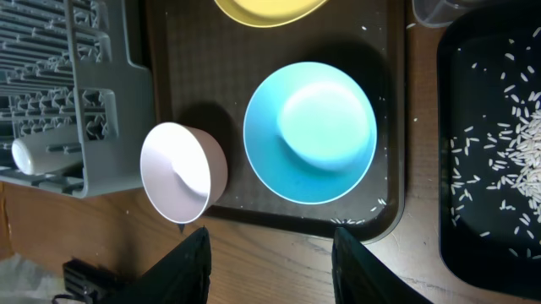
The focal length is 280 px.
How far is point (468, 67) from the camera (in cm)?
20.5
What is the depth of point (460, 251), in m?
0.22
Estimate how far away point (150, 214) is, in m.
0.43
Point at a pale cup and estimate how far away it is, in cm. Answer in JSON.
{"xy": [42, 154], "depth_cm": 40.1}
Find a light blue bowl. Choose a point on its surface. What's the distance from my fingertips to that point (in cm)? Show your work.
Where the fingertips would meet: pixel (267, 251), depth ≈ 9.5 cm
Light blue bowl: pixel (310, 131), depth ≈ 27.0 cm
Forward = object depth - fingertip depth = 27.0 - 9.5 = 17.5 cm
Right of the fingertips ≈ 4.2 cm
Down from the fingertips ≈ -5.4 cm
Distance = √(forward² + right² + down²) = √(17.5² + 4.2² + (-5.4)²) = 18.8 cm
